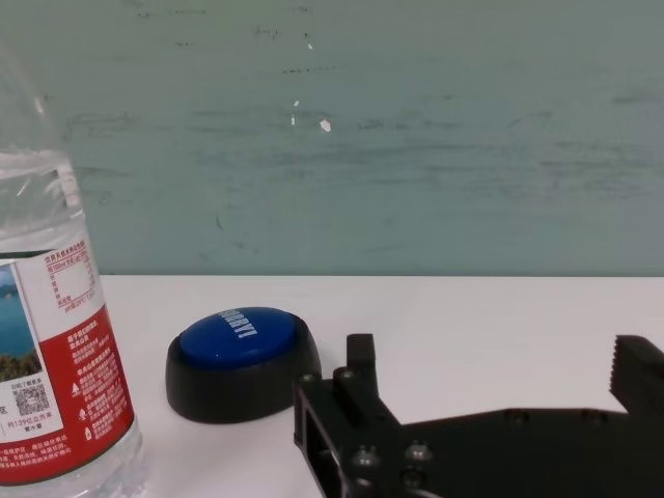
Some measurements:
The distance between the lens and pixel (17, 98) is 0.554 m.
Comparing pixel (22, 408) with pixel (419, 67), the nearer to the camera is pixel (22, 408).
Of pixel (252, 418) and pixel (559, 191), the shallower in depth is pixel (252, 418).
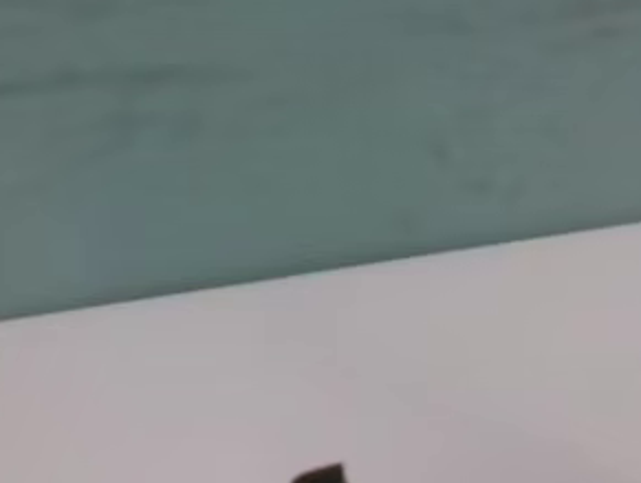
The distance between the lens and pixel (349, 111) is 0.562 m.
Comparing pixel (153, 186) with pixel (637, 351), the nearer to the camera is pixel (637, 351).
Of pixel (62, 431) and pixel (357, 232), the shallower in depth is pixel (62, 431).
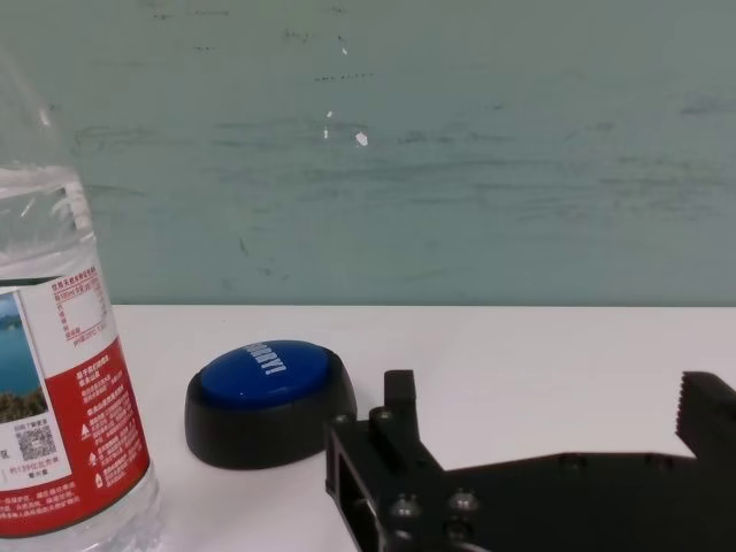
The distance between the lens and pixel (692, 113) is 0.426 m.
Comparing pixel (510, 99) with pixel (6, 313), the nearer to the camera is pixel (6, 313).
Of pixel (659, 424) and pixel (273, 232), the shallower in depth is pixel (659, 424).
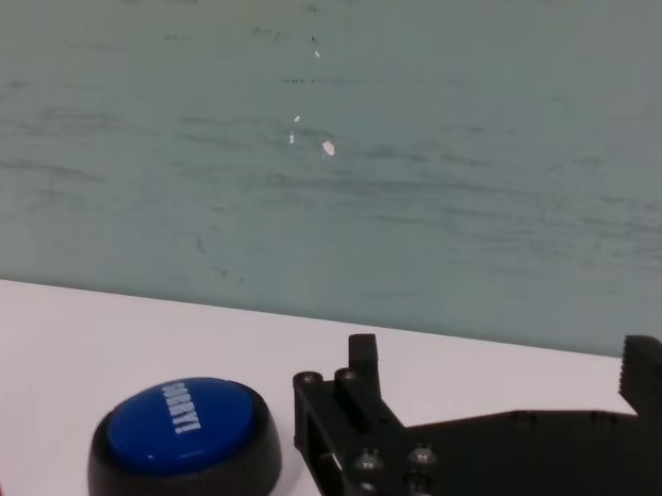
The distance between the lens and pixel (51, 122) is 0.492 m.
Comparing pixel (435, 431) with pixel (186, 325), the nearer to the camera is pixel (435, 431).
Of pixel (161, 96) and pixel (605, 146), the shallower in depth is pixel (605, 146).
